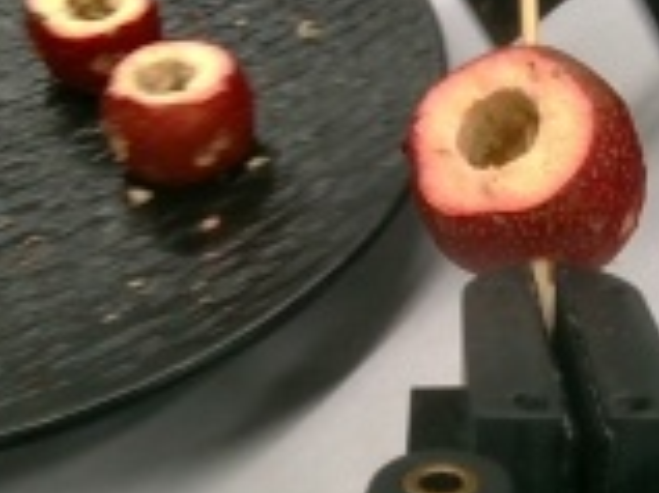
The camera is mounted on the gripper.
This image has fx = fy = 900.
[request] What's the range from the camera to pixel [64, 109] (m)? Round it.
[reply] approx. 0.22 metres
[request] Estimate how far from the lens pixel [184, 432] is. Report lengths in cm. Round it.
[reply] approx. 17 centimetres
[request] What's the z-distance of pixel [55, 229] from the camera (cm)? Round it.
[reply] approx. 19 centimetres
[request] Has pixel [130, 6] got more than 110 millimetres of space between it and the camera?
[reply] yes
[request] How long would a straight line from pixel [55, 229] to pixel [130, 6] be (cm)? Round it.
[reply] approx. 6 centimetres
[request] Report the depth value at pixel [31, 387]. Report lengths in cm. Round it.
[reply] approx. 15 centimetres
